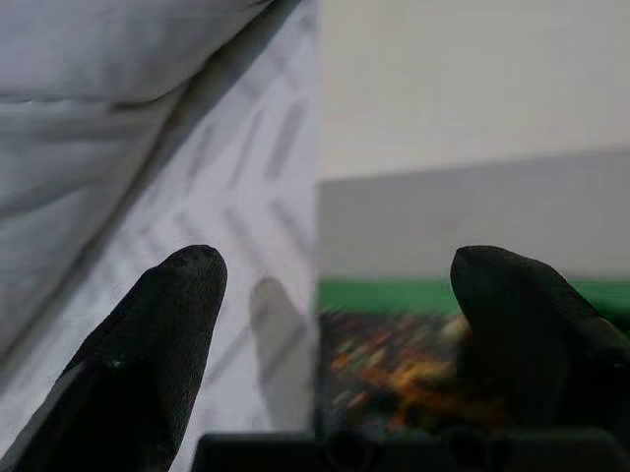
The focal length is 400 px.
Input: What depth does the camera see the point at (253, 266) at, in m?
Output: Approximately 0.133 metres.
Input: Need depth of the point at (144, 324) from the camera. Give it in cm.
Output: Approximately 6.4 centimetres.
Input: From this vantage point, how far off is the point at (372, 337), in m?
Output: Approximately 0.107 metres.
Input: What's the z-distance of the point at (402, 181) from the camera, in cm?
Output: Approximately 11.3 centimetres.
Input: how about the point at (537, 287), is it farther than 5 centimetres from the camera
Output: Yes.
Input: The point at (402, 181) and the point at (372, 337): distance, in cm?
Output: Approximately 4.5 centimetres.
